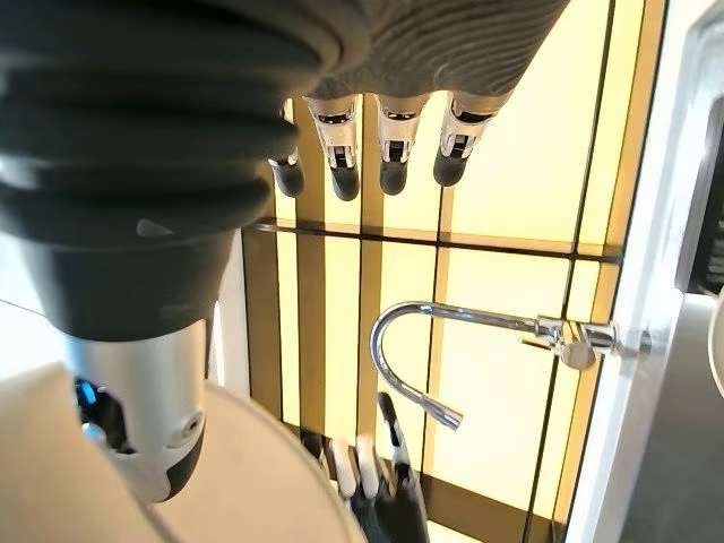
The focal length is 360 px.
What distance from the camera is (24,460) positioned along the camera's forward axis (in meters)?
0.13

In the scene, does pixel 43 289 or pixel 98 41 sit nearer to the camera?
pixel 98 41

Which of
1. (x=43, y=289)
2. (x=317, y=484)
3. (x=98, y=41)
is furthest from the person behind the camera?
(x=317, y=484)

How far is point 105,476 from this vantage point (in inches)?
5.48

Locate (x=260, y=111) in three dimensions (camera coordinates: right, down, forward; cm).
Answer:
(-1.4, -3.0, 6.1)

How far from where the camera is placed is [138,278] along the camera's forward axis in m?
0.06

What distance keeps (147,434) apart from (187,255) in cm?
4.7

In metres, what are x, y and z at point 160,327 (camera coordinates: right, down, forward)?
(-0.037, 0.008, 0.072)

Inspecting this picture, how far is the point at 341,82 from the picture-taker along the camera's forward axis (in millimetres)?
94

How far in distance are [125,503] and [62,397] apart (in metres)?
0.05

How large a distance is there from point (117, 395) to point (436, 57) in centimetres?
10.1

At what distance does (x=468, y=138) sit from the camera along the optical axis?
14.0 centimetres

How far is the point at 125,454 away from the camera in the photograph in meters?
0.09

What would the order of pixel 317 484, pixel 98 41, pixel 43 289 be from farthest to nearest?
pixel 317 484 → pixel 43 289 → pixel 98 41

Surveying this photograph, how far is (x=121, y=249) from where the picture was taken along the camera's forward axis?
0.06 metres

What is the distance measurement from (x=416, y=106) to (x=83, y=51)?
0.09 m

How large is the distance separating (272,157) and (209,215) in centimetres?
1.6

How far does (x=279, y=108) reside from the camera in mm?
64

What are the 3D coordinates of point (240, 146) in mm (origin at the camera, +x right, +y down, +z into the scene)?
(-18, -24, 60)

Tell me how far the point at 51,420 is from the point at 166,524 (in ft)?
0.20

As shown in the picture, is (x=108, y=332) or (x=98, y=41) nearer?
(x=98, y=41)

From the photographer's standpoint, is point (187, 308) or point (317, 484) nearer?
point (187, 308)

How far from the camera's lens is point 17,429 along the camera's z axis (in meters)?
0.13
